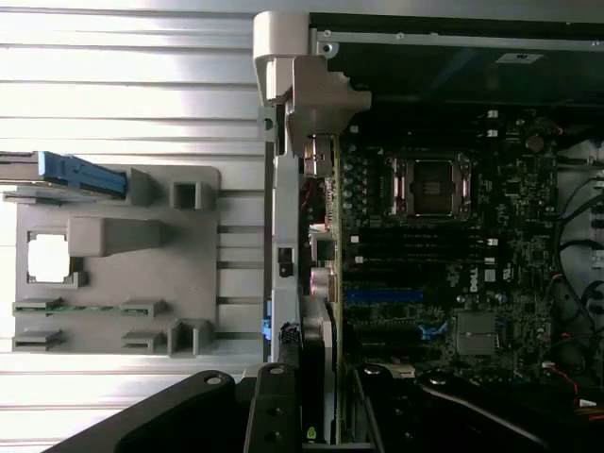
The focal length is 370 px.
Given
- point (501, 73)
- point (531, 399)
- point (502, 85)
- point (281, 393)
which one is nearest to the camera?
point (281, 393)

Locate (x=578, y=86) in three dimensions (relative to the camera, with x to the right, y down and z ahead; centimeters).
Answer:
(26.4, -13.8, 35.0)

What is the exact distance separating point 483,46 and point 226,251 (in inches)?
12.08

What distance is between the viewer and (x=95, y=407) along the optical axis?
414 mm

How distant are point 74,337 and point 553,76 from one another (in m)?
0.548

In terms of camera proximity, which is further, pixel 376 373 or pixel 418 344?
pixel 418 344

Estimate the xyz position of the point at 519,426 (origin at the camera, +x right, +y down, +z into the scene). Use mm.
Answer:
(47, 42, 79)

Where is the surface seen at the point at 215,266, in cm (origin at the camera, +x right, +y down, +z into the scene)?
(-9.6, 3.9, 41.5)

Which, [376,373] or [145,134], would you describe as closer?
[376,373]

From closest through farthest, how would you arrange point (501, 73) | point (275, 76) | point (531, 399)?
1. point (275, 76)
2. point (501, 73)
3. point (531, 399)

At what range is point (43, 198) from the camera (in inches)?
14.85

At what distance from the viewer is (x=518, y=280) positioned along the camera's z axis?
16.29 inches

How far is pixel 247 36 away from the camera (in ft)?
1.367

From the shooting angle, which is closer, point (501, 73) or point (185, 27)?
point (501, 73)

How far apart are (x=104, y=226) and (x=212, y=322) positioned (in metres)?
0.184

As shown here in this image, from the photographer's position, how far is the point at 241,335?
1.373 feet

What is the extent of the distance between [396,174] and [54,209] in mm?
379

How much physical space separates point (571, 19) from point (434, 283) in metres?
0.343

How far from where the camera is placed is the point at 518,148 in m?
0.412

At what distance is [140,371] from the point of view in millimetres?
415

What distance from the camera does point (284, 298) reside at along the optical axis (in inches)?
9.87

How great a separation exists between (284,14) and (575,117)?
37.1 centimetres

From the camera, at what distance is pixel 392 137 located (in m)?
0.405
